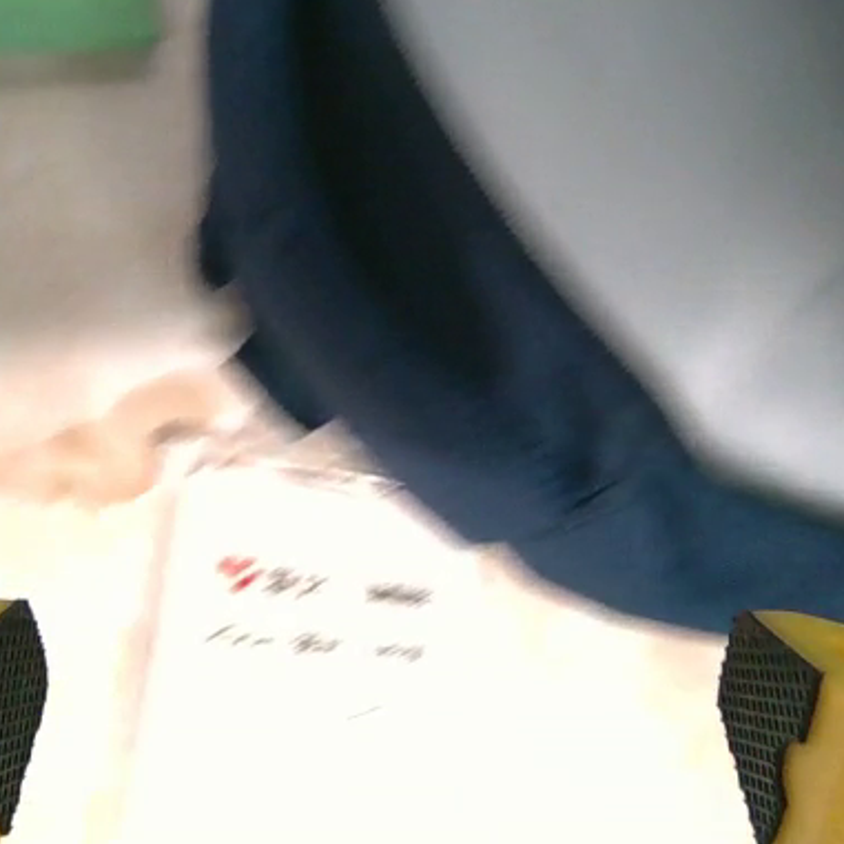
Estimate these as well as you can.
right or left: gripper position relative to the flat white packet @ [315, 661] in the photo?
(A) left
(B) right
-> (B) right
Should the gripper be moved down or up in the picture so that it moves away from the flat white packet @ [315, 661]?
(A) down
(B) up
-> (B) up
